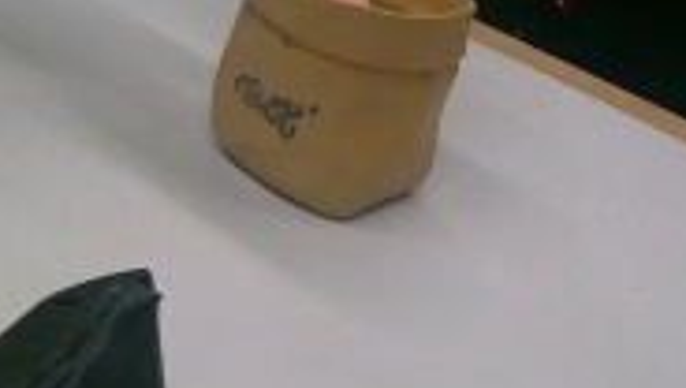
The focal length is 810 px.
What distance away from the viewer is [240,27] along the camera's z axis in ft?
0.94

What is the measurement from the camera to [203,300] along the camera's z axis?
0.784 ft

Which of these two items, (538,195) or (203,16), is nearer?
(538,195)

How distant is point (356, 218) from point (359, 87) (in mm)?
52

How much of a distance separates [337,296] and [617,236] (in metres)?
0.13

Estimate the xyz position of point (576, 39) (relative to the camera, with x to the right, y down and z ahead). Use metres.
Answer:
(0.557, -0.368, 1.917)

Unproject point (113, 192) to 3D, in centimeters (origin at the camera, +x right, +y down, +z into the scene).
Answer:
(-7.5, 0.0, 27.9)

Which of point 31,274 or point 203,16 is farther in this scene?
point 203,16

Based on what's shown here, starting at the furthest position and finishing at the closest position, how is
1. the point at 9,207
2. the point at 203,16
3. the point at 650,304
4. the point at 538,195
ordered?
the point at 203,16, the point at 538,195, the point at 650,304, the point at 9,207

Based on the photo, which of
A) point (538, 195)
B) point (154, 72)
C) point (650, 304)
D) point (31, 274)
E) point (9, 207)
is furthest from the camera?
point (154, 72)

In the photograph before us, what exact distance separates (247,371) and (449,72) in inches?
4.92

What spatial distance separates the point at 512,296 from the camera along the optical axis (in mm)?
271

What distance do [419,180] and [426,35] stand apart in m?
0.07

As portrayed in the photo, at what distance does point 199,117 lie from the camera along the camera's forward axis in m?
0.34

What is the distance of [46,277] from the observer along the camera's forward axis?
23.5 cm

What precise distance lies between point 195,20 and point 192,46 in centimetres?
3.5

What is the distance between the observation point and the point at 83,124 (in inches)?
12.34

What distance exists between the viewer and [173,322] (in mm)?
228

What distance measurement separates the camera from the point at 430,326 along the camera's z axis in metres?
0.25

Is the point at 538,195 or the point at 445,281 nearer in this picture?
the point at 445,281

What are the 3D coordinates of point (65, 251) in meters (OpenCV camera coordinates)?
(-0.081, 0.017, 0.247)

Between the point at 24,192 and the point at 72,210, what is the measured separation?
0.02m

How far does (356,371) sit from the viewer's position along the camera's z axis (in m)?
0.22
